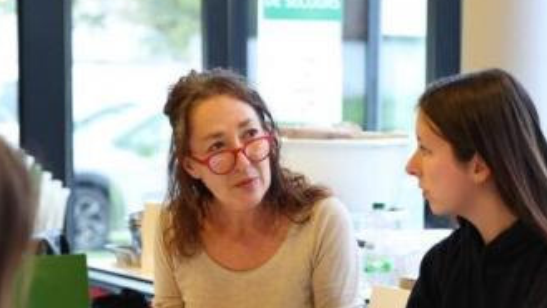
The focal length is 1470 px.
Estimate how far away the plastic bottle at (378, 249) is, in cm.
394.5
